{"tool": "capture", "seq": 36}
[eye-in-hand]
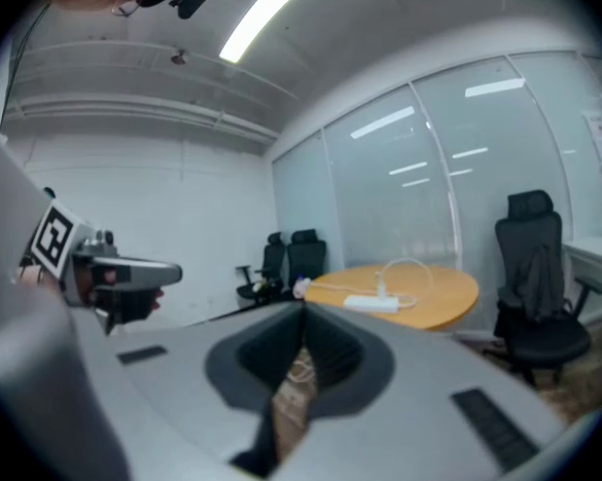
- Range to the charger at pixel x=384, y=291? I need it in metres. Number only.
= 0.59
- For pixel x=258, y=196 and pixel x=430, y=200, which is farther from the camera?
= pixel x=258, y=196
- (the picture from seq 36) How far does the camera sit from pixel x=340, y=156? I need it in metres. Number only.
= 1.51
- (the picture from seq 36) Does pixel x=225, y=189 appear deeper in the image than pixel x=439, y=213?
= yes
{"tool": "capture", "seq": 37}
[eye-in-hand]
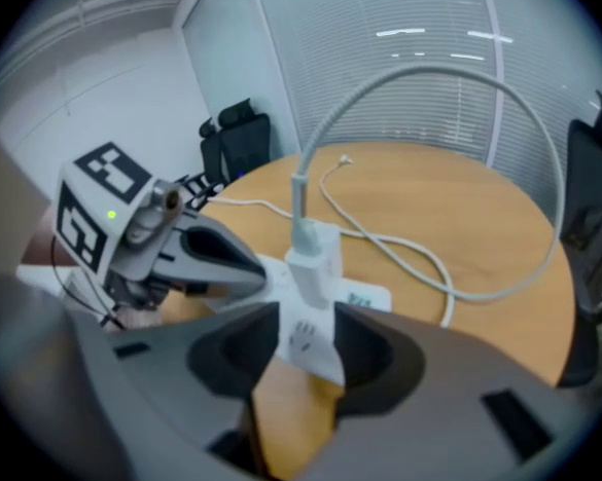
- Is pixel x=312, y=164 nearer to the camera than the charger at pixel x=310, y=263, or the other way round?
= charger at pixel x=310, y=263
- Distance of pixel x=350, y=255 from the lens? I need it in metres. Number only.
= 0.20
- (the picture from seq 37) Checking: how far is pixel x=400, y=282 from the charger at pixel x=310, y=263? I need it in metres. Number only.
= 0.12
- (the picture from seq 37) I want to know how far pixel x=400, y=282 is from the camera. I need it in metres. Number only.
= 0.16
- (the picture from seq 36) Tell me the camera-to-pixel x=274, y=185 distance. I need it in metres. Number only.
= 2.40
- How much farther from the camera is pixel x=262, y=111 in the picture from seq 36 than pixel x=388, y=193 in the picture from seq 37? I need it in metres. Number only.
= 2.09
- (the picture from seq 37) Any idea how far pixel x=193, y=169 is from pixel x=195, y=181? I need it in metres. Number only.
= 0.59
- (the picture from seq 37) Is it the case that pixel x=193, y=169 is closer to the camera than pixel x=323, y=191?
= no
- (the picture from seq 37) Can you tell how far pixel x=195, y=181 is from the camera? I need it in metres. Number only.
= 1.11
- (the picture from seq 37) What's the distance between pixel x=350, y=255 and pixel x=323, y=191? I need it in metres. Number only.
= 0.19
